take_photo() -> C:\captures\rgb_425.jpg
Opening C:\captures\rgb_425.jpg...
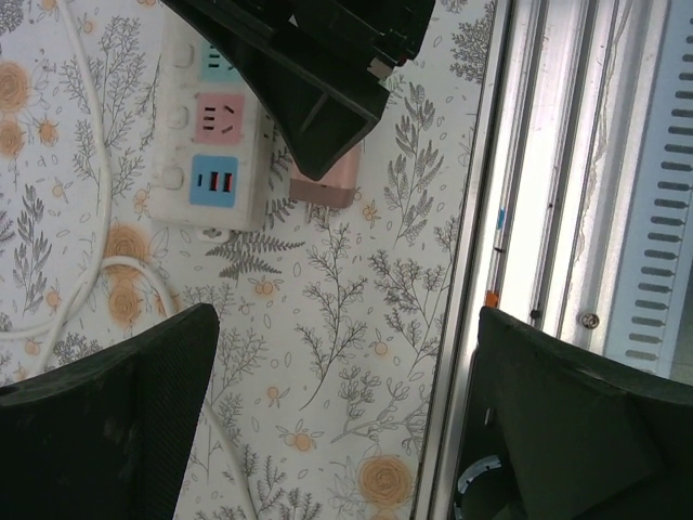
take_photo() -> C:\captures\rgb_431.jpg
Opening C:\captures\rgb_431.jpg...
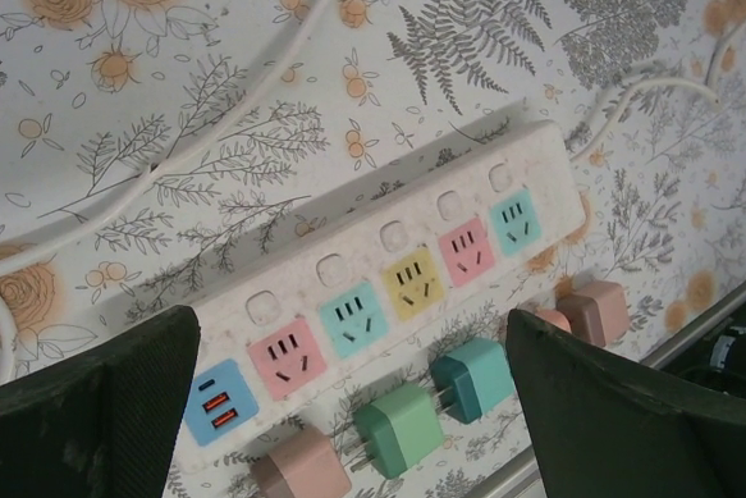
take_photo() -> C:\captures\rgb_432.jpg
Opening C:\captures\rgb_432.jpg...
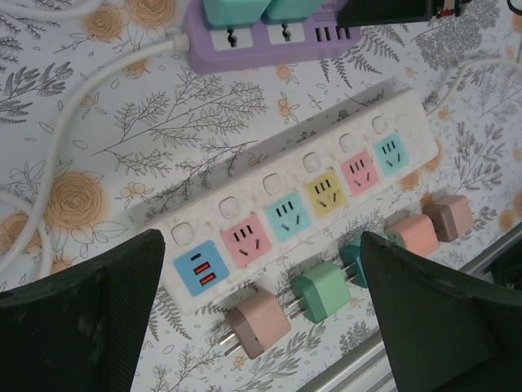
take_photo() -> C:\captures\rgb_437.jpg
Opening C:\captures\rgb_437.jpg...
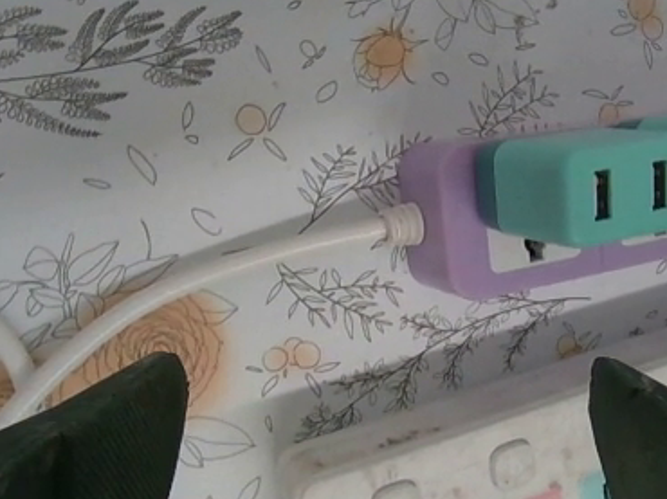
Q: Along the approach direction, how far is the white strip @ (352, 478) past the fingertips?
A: approximately 10 millimetres
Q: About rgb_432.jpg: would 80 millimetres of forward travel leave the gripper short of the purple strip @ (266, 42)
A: yes
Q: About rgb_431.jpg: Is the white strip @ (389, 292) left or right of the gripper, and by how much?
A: right 23 millimetres
